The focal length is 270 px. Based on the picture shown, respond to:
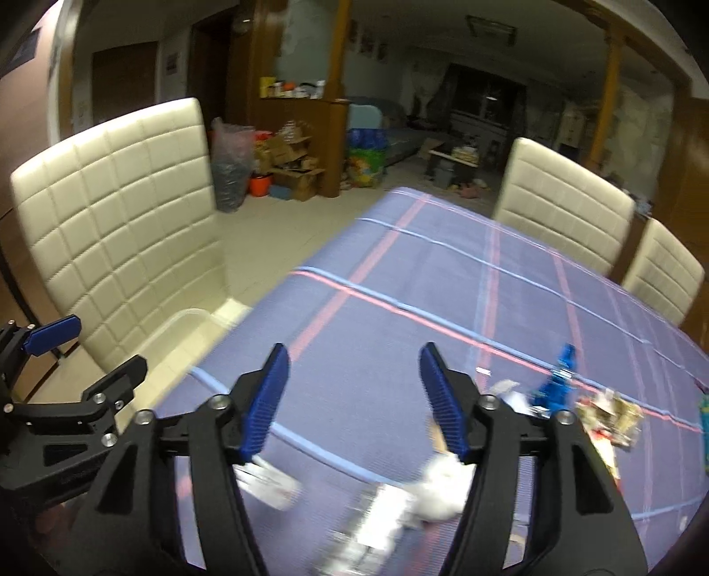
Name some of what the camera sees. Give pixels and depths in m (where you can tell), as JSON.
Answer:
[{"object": "blue crumpled wrapper", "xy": [556, 381], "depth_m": 0.199}, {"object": "table", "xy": [399, 275], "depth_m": 0.332}, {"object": "gold-and-red wrapper", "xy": [607, 417]}]

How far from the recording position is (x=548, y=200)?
0.522m

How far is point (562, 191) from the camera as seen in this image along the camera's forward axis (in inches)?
19.55

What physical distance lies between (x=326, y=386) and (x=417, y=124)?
5.855 m

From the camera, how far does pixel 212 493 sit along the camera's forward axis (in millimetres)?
40

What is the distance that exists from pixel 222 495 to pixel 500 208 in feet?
2.309

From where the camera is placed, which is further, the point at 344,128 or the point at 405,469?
the point at 344,128

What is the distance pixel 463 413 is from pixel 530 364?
240 mm

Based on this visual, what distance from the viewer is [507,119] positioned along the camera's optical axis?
4.233m

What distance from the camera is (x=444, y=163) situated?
2.906 m

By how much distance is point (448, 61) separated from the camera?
3.930m

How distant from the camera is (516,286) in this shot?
350 mm

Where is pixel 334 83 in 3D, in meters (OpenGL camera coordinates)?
(-0.153, 1.607, -1.758)

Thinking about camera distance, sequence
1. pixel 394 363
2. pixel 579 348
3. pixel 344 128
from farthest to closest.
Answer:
pixel 344 128 > pixel 579 348 > pixel 394 363

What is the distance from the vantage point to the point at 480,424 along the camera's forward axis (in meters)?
0.066

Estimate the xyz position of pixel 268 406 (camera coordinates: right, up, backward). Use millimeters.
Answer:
(-29, -41, -82)

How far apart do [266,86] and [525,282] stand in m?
2.662

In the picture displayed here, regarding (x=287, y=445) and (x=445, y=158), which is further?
(x=445, y=158)
